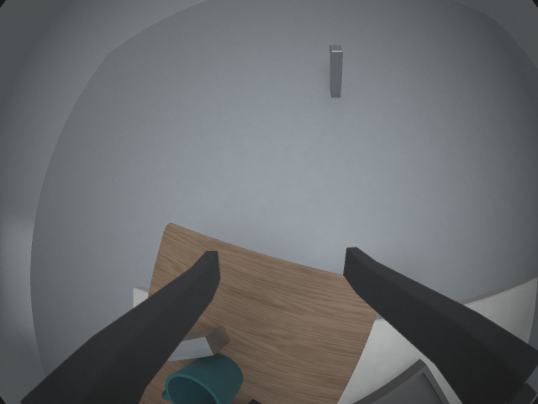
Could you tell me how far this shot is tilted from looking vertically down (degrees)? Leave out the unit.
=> 20
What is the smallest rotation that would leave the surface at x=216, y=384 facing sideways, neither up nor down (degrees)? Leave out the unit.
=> 1
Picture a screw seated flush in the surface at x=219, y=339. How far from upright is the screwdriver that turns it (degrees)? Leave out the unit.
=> 90
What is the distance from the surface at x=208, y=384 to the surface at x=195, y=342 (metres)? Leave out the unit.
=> 0.05
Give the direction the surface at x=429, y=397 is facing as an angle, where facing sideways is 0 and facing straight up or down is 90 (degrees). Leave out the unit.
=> 90
